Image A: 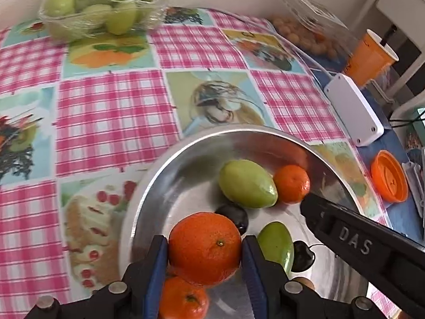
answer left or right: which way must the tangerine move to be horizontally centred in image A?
left
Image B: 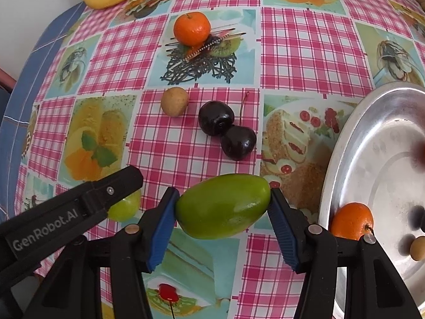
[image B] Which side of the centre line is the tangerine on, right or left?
right
